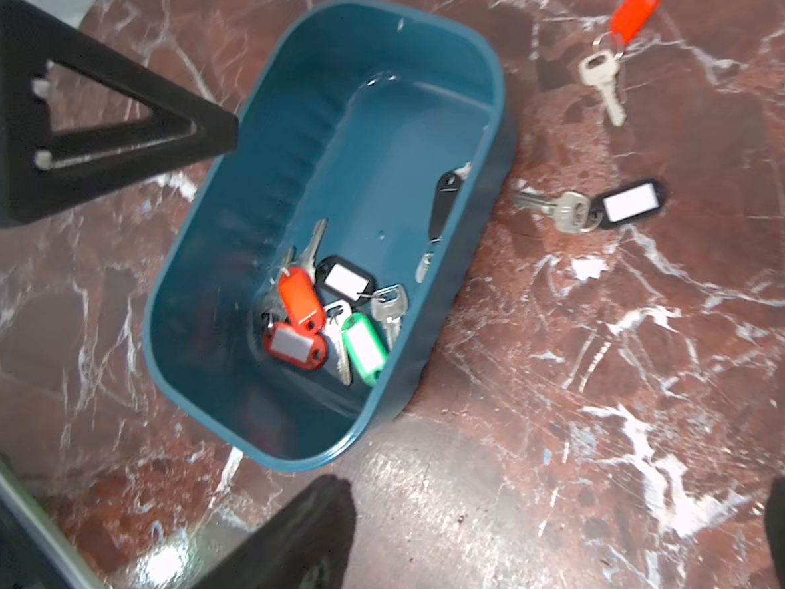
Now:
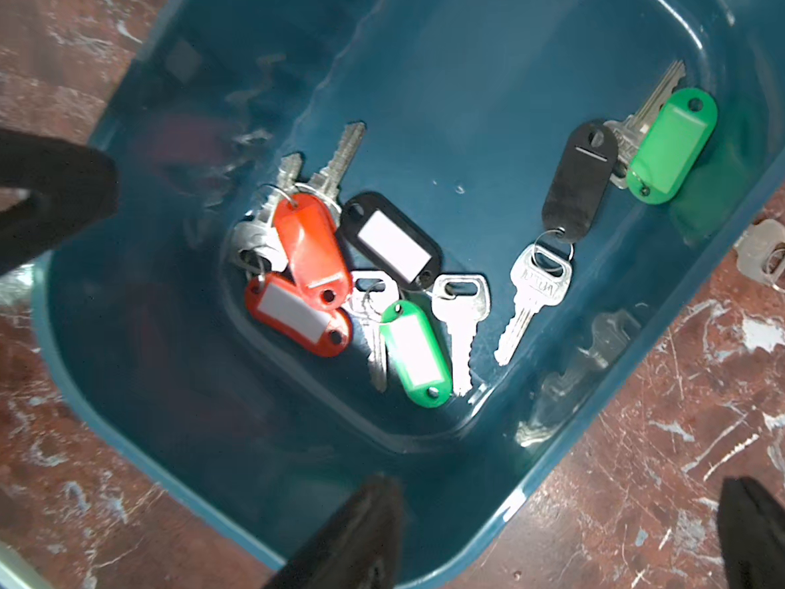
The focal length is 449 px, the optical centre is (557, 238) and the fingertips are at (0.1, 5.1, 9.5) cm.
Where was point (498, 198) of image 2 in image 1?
[402, 234]
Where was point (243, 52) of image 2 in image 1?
[255, 194]
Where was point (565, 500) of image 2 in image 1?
[484, 438]
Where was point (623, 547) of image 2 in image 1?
[536, 469]
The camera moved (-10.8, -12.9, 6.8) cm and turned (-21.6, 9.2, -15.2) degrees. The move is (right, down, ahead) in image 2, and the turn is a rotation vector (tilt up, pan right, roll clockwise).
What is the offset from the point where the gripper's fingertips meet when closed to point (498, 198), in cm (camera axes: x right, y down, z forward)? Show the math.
Match in image 1: (402, 234)
Lens distortion: small
Corrected for the turn = (402, 234) rotated by (21.6, -9.2, 15.2) degrees = (327, -11)
Shift in y = -11 - 198 = -209 px
Pixels from centre = -11 - 238 = -249 px
Depth = (focal length * move down - pixels from centre * move ahead) / shift = (449 * (-12.9) - (-249) * 6.8) / (-209) = (-5792.1 - (-1693.2)) / (-209) = -4098.9 / (-209) = 19.6 cm
Right of the camera = (x - centre x) * depth / focal length = (498 - 557) * 19.6 / 449 = -2.6 cm
Down from the camera = (y - centre y) * depth / focal length = (198 - 238) * 19.6 / 449 = -1.7 cm
From the fingertips = (right, down, depth) - fingertips = (-2.6, -1.7, 19.6) - (0.1, 5.1, 9.5) = (-2.7, -6.8, 10.1) cm
If I closed now, would that point be between the fingertips? no
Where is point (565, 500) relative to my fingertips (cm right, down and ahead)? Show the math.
Match in image 1: (484, 438)
Lens distortion: small
Corrected for the turn = (484, 438) rotated by (21.6, -9.2, 15.2) degrees = (389, 229)
Shift in y = 229 - 500 = -271 px
Pixels from centre = 229 - 238 = -9 px
Depth = (focal length * move down - pixels from centre * move ahead) / shift = (449 * (-12.9) - (-9) * 6.8) / (-271) = (-5792.1 - (-61.2)) / (-271) = -5730.9 / (-271) = 21.1 cm
Right of the camera: about 0.4 cm
Down from the camera: about 11.5 cm
From the fingertips = (right, down, depth) - fingertips = (0.4, 11.5, 21.1) - (0.1, 5.1, 9.5) = (0.3, 6.4, 11.6) cm
If I closed now, would that point be between the fingertips? no
